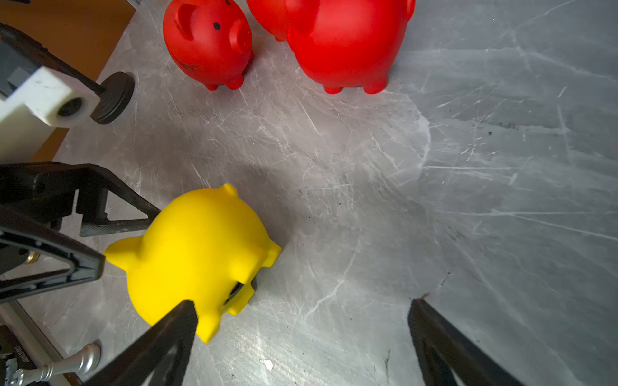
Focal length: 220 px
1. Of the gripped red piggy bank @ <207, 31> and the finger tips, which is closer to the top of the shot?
The gripped red piggy bank @ <207, 31>.
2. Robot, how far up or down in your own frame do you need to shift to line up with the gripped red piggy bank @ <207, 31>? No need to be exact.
13 cm up.
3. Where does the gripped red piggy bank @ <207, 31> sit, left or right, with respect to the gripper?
Left.
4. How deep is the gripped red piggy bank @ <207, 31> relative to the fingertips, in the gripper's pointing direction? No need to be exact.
Roughly 24 cm.
